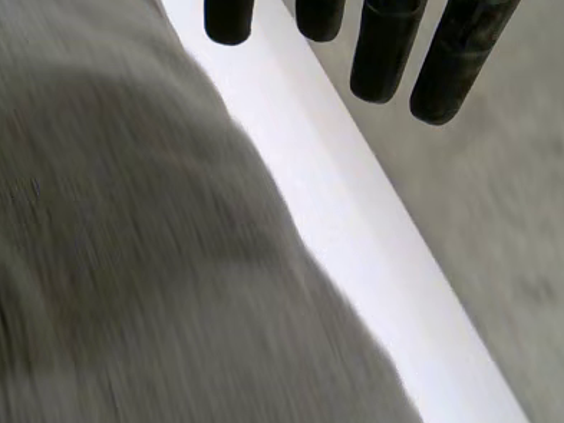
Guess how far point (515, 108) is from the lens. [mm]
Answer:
Depth: 596 millimetres.
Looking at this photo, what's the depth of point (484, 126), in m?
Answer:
Estimated at 0.608 metres.
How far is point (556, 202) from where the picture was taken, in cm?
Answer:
That's 57.7 centimetres.
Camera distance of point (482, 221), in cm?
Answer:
Point (482, 221) sits about 60.6 centimetres away.
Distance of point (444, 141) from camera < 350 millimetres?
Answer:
No
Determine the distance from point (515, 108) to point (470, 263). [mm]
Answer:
Approximately 160 millimetres.
